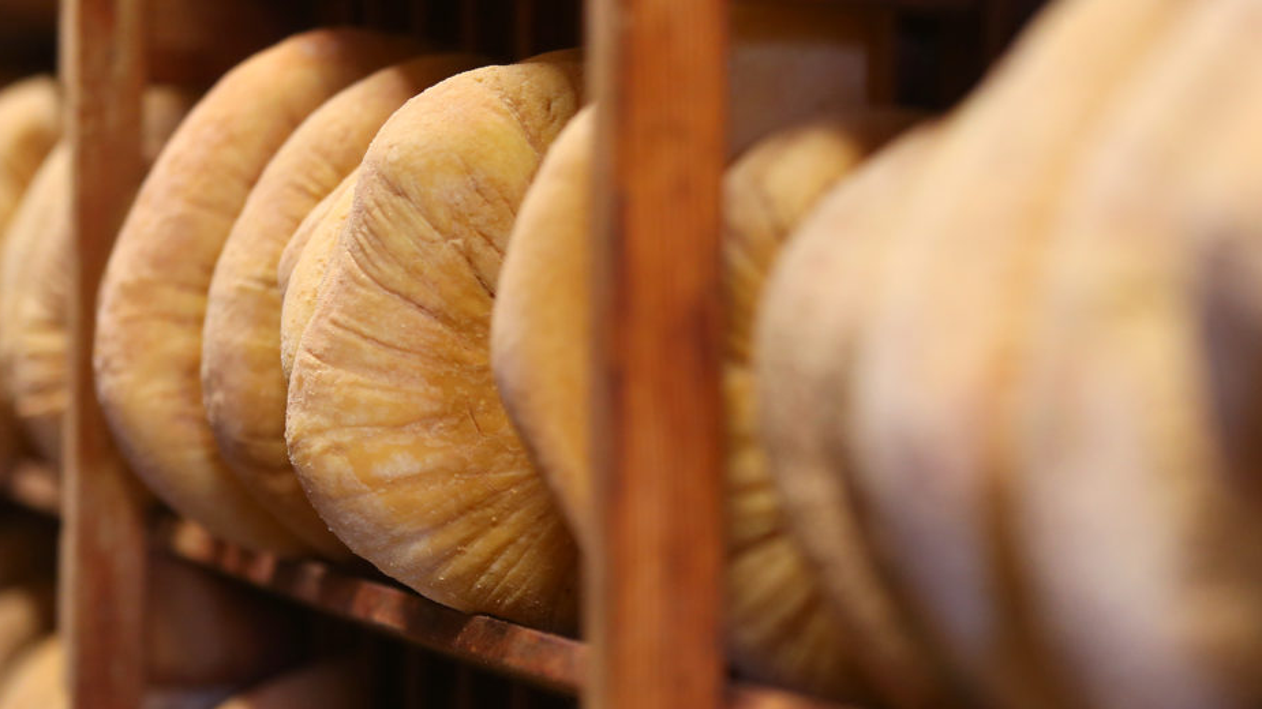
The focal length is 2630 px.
further back: the cheese wheel @ (816,421) or the pale yellow cheese @ (430,352)	pale yellow cheese
the pale yellow cheese @ (430,352) overall length (feet)	1.1
